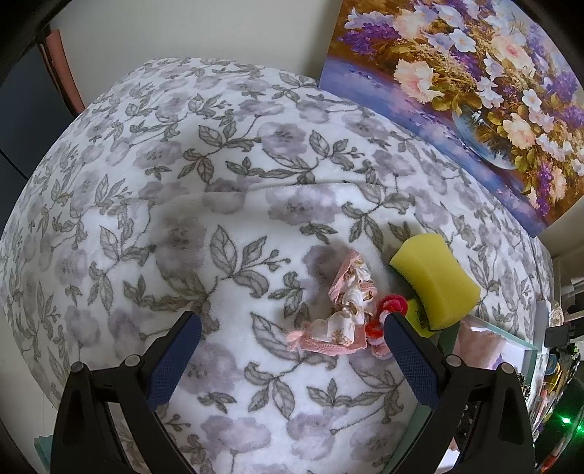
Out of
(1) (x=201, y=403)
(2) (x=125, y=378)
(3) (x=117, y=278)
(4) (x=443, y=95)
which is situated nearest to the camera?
(2) (x=125, y=378)

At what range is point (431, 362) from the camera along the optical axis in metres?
0.07

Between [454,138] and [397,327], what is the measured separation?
38.1cm

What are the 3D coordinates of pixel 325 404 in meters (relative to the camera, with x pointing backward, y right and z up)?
(-0.177, 0.033, -0.148)

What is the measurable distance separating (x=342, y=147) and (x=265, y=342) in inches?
10.25

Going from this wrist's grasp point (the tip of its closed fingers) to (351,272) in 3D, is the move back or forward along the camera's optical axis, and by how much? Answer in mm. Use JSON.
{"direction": "forward", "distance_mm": 61}

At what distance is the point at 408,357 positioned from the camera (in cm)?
8.1

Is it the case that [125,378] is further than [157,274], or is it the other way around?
[157,274]

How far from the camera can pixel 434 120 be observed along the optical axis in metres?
0.28

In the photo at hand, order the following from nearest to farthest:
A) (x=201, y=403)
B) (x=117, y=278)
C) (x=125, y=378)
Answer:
(x=125, y=378) < (x=201, y=403) < (x=117, y=278)

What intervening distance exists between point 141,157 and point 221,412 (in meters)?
0.33

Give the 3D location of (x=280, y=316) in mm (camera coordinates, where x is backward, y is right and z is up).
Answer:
(-201, -10, -61)

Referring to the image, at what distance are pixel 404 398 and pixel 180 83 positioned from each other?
60.6 cm

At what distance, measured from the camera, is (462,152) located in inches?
11.39

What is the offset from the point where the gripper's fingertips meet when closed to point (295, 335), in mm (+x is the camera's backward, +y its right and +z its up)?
(-46, 4, -36)

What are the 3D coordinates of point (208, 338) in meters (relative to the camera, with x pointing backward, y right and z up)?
(-0.186, -0.077, -0.081)

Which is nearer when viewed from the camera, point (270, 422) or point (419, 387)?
point (419, 387)

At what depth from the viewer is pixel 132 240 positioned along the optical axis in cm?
20.4

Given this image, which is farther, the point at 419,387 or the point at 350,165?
the point at 350,165

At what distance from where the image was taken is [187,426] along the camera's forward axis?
0.15 meters

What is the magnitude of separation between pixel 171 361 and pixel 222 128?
0.29 m

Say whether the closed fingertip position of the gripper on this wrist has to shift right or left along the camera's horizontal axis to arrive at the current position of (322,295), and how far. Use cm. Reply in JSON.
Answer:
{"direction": "right", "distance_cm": 3.1}

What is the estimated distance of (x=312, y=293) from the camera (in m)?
0.21

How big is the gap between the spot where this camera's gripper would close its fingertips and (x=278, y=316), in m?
0.08

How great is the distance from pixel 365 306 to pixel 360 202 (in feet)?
0.40

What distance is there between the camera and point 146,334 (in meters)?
0.18

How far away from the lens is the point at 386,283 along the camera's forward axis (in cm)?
22.3
